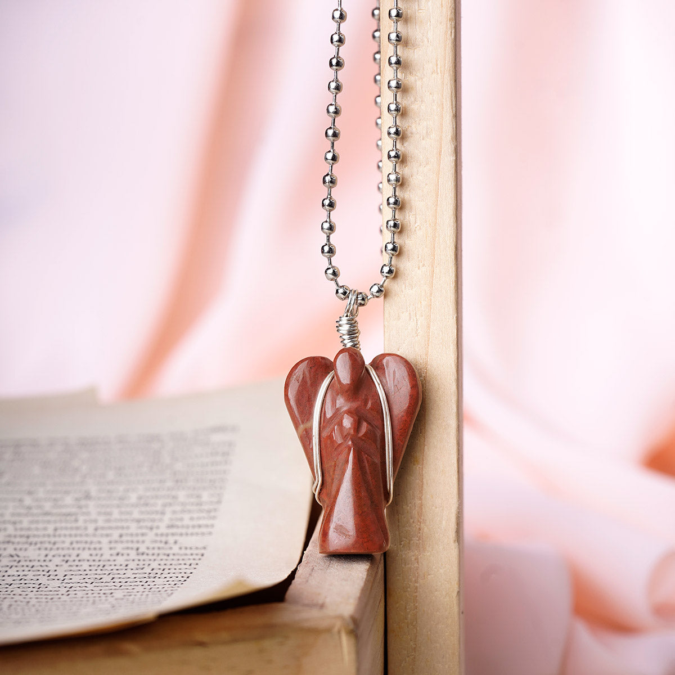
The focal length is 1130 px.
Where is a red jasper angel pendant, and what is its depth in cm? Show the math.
Position in the image: (354, 440)
Edge pixels: (350, 347), (354, 551)
Apparent size = √((354 - 350)² + (551 - 347)²) = 204 px
True size ≈ 3.4 cm
Depth = focal length × true size / apparent size = 1130 × 3.4 / 204 = 18.8 cm
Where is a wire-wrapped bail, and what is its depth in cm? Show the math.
Position in the image: (350, 323)
Edge pixels: (348, 346), (352, 288)
Apparent size = √((352 - 348)² + (346 - 288)²) = 58 px
True size ≈ 1.0 cm
Depth = focal length × true size / apparent size = 1130 × 1.0 / 58 = 19.5 cm
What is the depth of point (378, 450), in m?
0.188
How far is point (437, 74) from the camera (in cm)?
19.5
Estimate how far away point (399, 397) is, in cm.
18.9
